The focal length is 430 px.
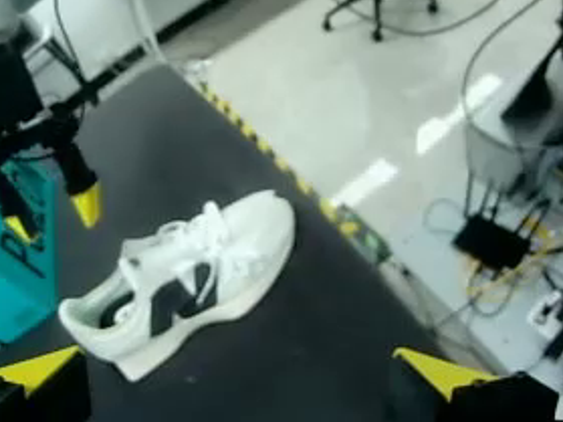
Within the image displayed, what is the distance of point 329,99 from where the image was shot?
190.9 cm

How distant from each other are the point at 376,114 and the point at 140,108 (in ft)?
3.624

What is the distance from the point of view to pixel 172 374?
17.97 inches

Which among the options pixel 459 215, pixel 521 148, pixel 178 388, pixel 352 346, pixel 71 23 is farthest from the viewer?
pixel 71 23

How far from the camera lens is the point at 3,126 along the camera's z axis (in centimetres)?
29.4

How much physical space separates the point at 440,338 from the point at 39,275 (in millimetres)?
951

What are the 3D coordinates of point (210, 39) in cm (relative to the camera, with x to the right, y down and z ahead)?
(-49.8, -124.5, 289.0)

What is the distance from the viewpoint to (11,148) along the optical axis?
1.057 feet

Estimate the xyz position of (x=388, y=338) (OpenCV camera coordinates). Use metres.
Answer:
(0.105, 0.123, 0.394)

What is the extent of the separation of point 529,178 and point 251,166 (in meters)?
0.795

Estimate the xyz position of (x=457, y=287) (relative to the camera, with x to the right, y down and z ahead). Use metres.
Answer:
(0.469, 0.205, 1.058)

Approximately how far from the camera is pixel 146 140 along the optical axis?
80.5 cm

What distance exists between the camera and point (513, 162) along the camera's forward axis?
3.264ft

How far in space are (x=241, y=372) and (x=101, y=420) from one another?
194mm

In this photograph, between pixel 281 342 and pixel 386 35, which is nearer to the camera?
pixel 281 342

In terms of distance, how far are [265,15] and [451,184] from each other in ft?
6.938

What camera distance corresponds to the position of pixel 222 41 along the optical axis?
9.143 ft

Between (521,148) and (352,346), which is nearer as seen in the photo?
(352,346)

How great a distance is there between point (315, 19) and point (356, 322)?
95.60 inches

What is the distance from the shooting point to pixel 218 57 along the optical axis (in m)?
2.640

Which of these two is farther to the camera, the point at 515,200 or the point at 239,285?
the point at 515,200

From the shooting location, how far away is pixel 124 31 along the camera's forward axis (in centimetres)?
292.1

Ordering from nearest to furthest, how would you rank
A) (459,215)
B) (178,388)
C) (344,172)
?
(178,388)
(459,215)
(344,172)
